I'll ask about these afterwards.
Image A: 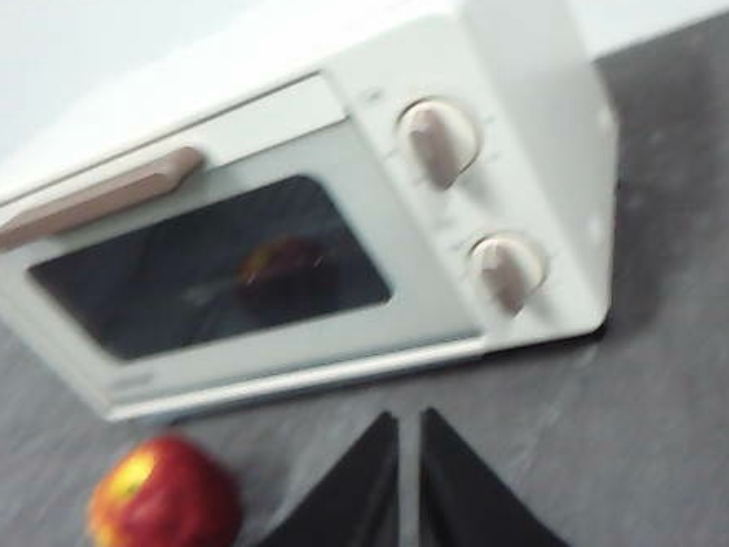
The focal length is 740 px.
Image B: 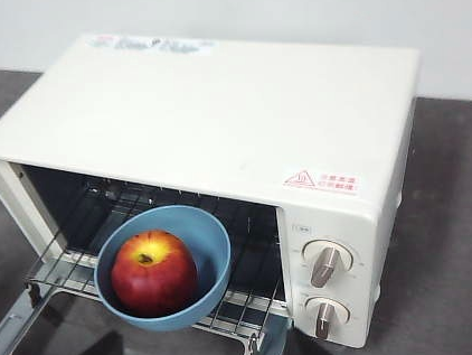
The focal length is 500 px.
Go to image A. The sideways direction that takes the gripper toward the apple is left.
